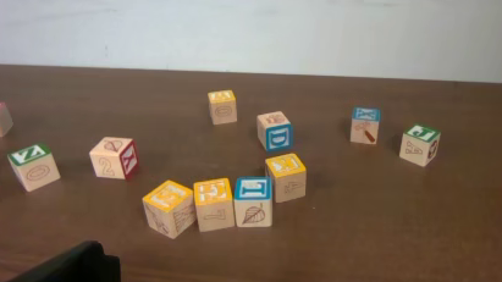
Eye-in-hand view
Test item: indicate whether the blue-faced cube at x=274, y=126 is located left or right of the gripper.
left

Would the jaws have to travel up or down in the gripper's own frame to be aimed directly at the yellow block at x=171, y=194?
down

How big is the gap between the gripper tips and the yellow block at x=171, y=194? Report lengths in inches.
10 inches

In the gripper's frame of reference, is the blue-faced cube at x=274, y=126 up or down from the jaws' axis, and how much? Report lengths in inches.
down by 5 inches

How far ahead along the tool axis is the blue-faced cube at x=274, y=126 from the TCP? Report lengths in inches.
13 inches

